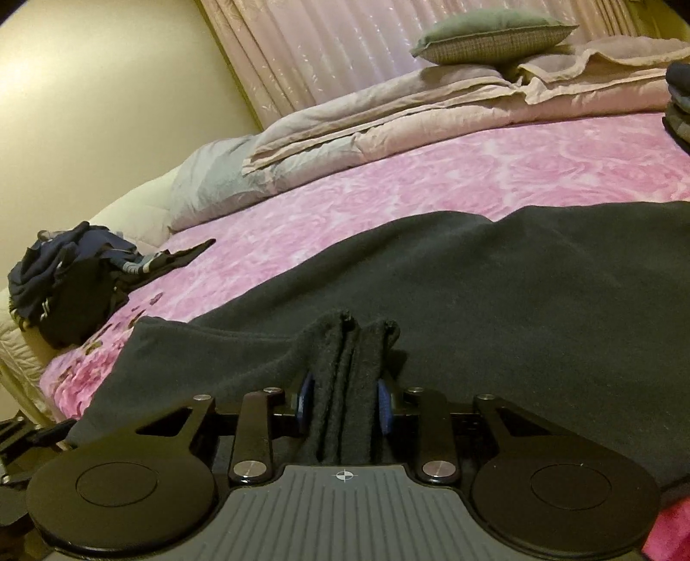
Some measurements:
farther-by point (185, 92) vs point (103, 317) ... 84 cm
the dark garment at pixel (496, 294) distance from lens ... 17 cm
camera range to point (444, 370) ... 14 cm
